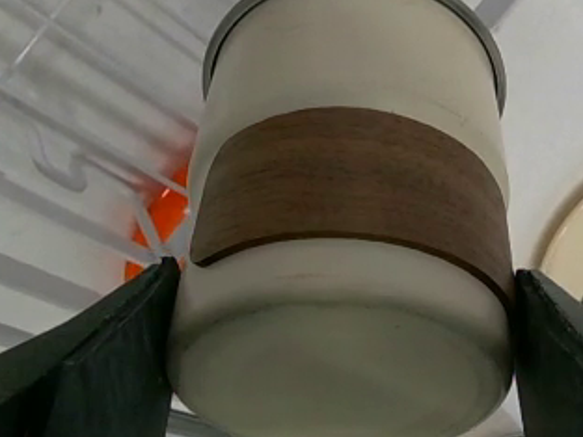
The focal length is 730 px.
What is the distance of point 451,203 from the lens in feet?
0.407

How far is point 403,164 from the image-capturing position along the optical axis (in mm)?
124

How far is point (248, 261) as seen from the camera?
0.389 ft

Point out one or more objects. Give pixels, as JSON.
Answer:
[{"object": "brown band", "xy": [347, 162]}]

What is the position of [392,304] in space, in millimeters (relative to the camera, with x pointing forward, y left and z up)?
(112, -16, -13)

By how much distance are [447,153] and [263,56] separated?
43 millimetres

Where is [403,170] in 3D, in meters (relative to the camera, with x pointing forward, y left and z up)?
(0.124, -0.019, 0.008)

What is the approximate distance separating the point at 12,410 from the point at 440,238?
0.219 feet

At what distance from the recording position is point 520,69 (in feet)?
1.274

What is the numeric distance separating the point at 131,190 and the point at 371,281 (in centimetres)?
23.9

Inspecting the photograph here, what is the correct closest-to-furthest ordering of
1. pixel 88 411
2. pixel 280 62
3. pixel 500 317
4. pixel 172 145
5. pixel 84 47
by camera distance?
1. pixel 88 411
2. pixel 500 317
3. pixel 280 62
4. pixel 84 47
5. pixel 172 145

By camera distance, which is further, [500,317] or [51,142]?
[51,142]

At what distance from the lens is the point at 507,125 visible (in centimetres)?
40.7

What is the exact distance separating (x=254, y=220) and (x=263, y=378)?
0.028 metres

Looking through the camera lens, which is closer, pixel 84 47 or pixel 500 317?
pixel 500 317

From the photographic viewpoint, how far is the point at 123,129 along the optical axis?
0.318m

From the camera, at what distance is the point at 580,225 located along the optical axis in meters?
0.476

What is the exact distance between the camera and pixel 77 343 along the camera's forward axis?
106 millimetres
